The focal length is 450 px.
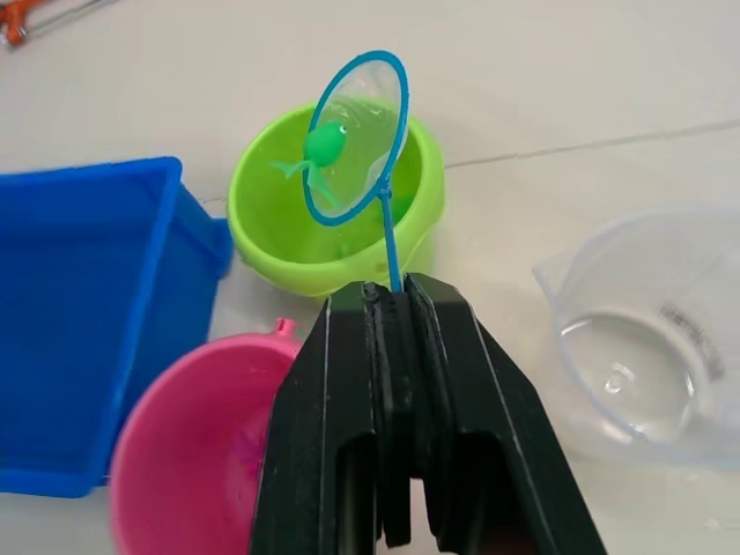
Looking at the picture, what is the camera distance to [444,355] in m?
0.064

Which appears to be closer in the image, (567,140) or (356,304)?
(356,304)

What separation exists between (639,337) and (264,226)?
224 mm

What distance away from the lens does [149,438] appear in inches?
8.11

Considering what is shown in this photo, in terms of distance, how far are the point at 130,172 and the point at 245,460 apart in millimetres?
197

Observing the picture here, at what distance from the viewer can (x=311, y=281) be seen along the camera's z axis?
0.750ft

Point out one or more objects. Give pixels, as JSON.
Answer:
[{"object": "net", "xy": [357, 133]}]

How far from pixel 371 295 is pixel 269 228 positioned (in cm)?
20.5

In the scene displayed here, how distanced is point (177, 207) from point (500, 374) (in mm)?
259

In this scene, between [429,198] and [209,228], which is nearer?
[429,198]

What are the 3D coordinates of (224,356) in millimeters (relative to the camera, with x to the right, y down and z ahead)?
(-67, 38, 209)

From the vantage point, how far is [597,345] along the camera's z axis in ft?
0.848

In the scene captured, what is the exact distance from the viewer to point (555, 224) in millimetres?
298

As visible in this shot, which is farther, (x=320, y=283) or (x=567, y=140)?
(x=567, y=140)

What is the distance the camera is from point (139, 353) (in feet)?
0.768

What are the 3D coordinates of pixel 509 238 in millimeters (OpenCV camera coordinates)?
(92, -24, 301)

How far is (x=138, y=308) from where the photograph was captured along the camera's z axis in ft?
0.797

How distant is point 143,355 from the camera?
0.778ft
